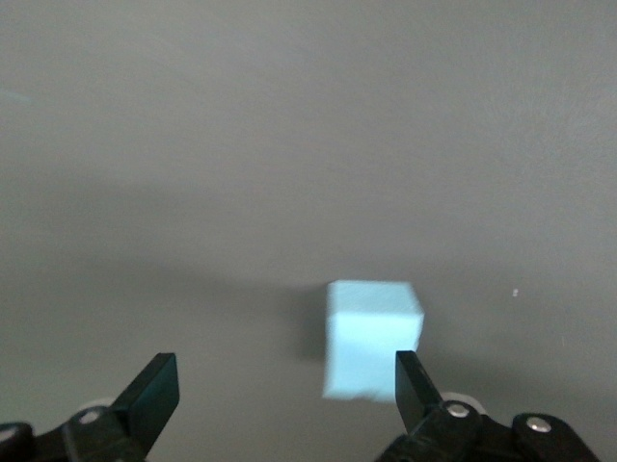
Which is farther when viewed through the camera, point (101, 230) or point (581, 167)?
point (101, 230)

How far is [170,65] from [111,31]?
0.049 m

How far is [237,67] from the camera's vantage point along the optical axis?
0.888 ft

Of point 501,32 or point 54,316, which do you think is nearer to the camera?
point 501,32

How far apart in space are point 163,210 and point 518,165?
272mm

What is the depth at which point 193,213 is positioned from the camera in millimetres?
298

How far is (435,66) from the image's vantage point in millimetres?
259

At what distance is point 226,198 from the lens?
293 millimetres

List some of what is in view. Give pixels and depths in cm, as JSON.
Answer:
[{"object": "light blue block", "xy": [373, 338], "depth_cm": 23.9}]

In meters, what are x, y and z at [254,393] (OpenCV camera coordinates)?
(-0.051, 0.140, 0.329)

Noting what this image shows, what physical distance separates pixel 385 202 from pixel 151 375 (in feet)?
0.666

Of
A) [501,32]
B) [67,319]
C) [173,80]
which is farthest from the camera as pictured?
[67,319]

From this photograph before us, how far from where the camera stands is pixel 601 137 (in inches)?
10.24

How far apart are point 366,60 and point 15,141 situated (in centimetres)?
28.2

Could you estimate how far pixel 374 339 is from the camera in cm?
23.9

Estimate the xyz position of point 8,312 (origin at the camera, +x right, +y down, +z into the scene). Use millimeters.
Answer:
(-271, 69, 332)

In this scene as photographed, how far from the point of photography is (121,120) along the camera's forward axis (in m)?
0.286

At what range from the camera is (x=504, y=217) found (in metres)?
0.278
